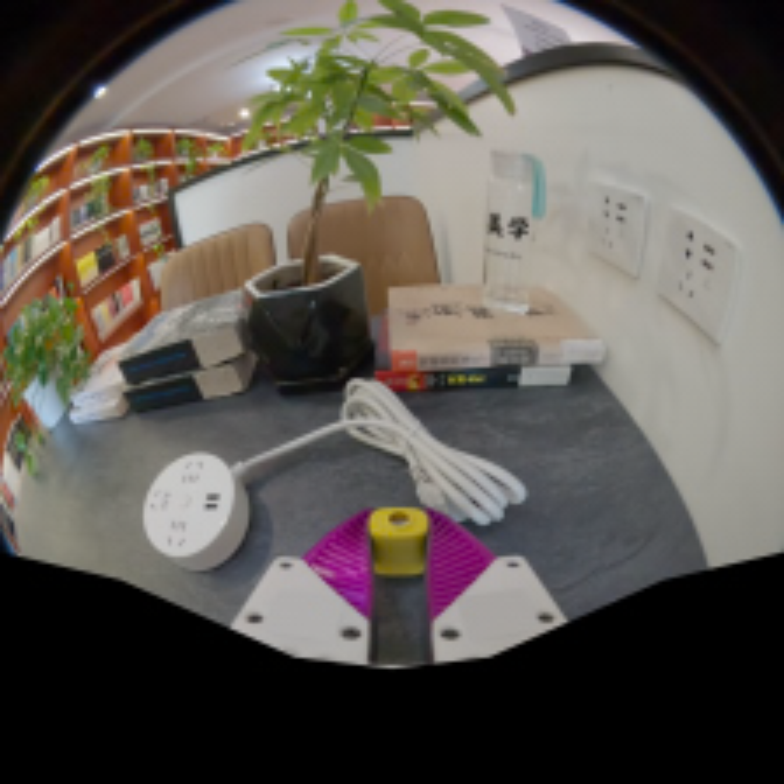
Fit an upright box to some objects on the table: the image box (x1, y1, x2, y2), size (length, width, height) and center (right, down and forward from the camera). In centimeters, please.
- white round power strip: [144, 452, 248, 570], [10.0, 9.5, 3.0], [-15.6, 9.8, 19.2] cm

